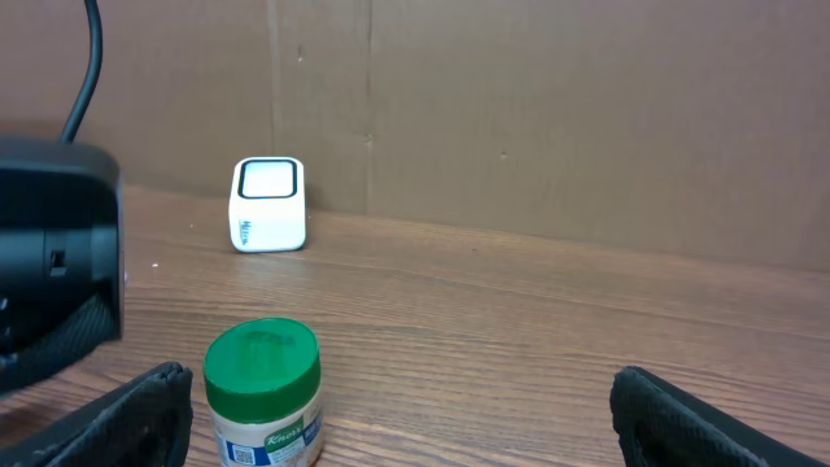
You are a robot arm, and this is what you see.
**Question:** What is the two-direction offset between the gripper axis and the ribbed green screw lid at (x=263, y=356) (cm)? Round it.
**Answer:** 9 cm left / 10 cm down

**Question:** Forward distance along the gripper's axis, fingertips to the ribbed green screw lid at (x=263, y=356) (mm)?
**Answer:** 122 mm

